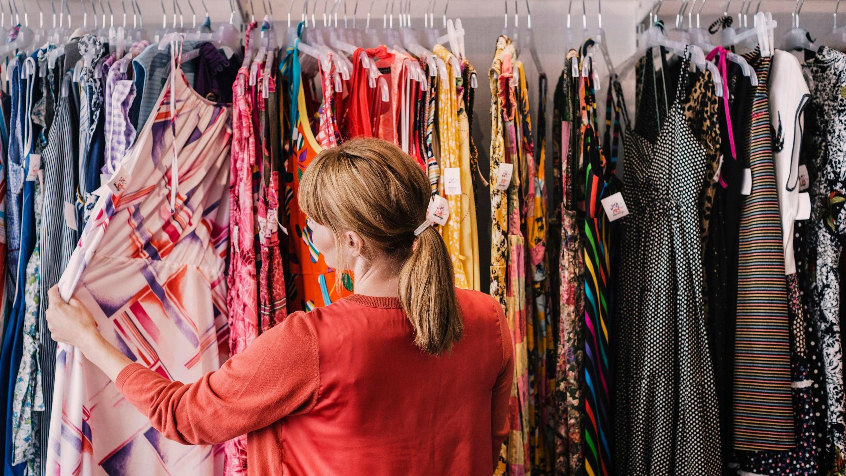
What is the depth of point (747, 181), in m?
1.696
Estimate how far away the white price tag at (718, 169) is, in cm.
169.3
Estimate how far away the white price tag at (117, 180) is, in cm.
147.8
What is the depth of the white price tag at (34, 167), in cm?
157.8
